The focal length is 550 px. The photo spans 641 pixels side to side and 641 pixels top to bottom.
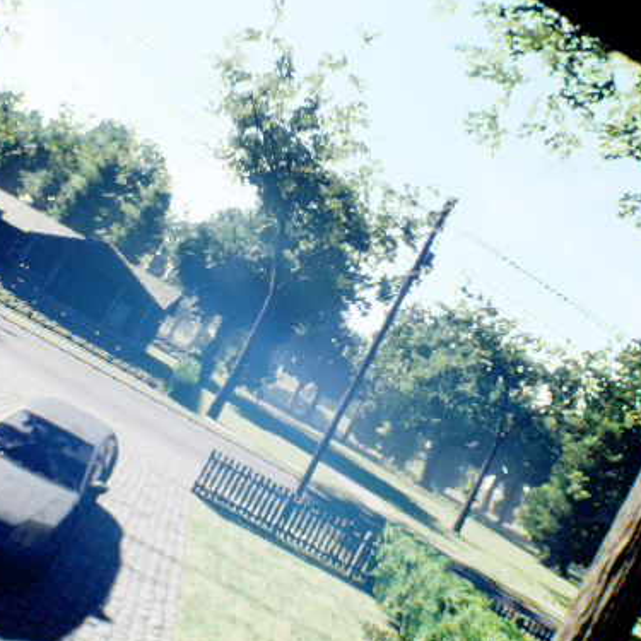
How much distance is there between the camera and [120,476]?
1280 centimetres

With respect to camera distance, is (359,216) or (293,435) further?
(293,435)

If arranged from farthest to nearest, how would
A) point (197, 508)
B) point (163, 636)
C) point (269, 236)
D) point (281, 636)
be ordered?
point (269, 236), point (197, 508), point (281, 636), point (163, 636)

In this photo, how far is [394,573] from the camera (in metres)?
14.4

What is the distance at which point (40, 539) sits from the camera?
21.0 ft

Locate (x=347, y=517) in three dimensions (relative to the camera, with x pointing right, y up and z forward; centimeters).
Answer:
(108, -878, 2520)

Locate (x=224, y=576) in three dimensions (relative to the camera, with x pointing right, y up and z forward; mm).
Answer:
(-1895, -4902, 10619)

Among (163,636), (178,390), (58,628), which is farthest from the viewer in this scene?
(178,390)

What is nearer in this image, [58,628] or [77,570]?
[58,628]

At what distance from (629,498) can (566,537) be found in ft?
231

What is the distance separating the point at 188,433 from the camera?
23192 mm

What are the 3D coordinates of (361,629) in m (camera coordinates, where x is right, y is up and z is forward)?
(0.80, -6.60, 12.15)

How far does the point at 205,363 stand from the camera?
174ft

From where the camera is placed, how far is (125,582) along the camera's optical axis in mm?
8244

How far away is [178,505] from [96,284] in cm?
3622

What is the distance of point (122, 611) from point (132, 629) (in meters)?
0.38

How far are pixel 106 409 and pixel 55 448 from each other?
1169cm

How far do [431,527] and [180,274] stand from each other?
116 ft

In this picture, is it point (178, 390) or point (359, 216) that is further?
point (359, 216)

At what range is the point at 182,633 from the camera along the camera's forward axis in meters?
7.81

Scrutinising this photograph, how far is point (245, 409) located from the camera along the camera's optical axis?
52.2 m

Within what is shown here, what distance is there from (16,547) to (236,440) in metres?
22.6

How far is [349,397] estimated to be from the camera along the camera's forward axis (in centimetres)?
1826
